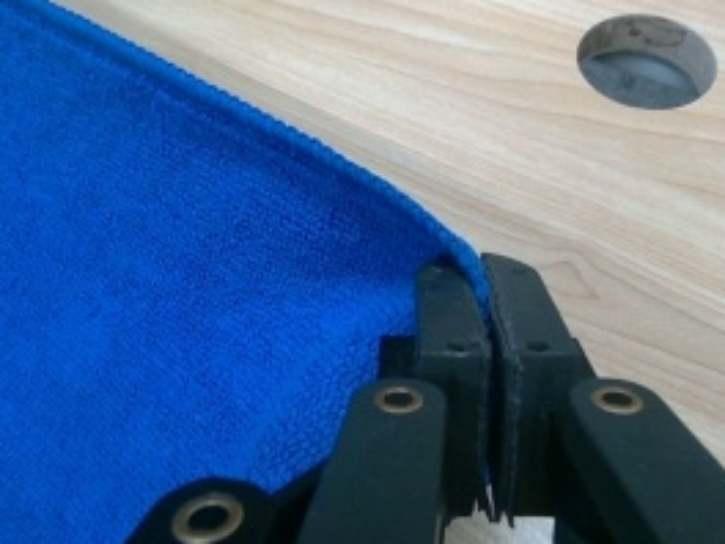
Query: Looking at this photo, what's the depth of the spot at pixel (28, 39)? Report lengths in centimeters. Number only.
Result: 23.5
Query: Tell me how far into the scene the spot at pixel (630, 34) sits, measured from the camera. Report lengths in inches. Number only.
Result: 8.6
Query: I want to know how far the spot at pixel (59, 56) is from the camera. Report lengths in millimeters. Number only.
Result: 232
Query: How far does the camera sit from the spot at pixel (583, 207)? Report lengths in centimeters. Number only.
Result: 18.3
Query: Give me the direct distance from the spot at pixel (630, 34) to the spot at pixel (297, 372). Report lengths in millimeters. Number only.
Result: 176
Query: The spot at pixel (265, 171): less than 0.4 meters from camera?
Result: Yep.
